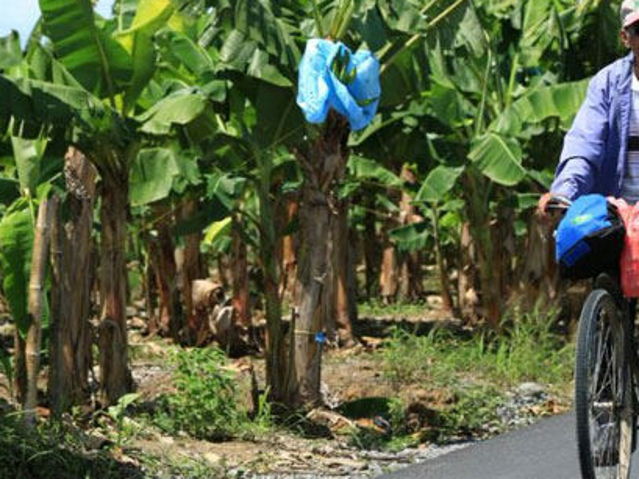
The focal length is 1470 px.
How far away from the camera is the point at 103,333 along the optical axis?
33.6 feet

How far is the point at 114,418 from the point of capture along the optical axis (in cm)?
899

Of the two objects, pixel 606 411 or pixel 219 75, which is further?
pixel 219 75

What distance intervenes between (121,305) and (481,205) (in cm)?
663

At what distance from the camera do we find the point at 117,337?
33.5ft

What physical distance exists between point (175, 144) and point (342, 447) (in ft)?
11.0

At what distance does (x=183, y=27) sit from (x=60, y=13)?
2.65 m

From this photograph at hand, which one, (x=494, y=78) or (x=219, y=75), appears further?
(x=494, y=78)

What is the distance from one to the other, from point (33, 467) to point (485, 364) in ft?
20.1

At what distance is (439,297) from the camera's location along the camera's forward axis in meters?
24.7

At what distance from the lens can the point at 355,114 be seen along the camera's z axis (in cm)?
1004

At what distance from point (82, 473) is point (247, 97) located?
11.7 ft

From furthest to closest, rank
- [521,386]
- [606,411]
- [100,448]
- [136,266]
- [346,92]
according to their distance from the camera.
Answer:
1. [136,266]
2. [521,386]
3. [346,92]
4. [100,448]
5. [606,411]

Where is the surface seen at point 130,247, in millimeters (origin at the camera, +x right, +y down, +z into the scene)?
(-2293, 93, 17988)

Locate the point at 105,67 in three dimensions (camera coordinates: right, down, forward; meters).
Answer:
(-1.44, -1.15, 9.92)

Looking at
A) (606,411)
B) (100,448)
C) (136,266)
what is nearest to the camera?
(606,411)

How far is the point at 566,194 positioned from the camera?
6635mm

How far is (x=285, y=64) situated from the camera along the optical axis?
9873 mm

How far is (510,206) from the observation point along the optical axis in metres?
16.4

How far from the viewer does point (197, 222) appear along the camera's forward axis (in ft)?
37.5

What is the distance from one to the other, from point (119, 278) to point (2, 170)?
4.88 m

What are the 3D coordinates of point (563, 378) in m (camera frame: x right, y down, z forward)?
(2.13, 1.22, 12.87)

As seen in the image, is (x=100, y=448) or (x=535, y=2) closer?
(x=100, y=448)
